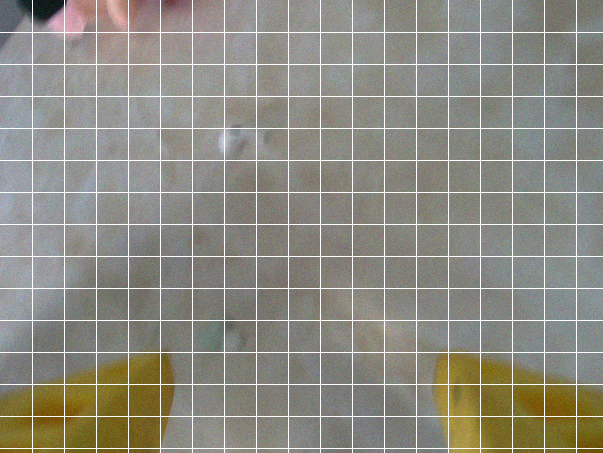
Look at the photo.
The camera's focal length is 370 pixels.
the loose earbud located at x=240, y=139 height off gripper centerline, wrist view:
Up 1.8 cm
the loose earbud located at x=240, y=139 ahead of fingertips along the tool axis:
18.8 cm
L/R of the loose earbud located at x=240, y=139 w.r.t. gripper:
Left
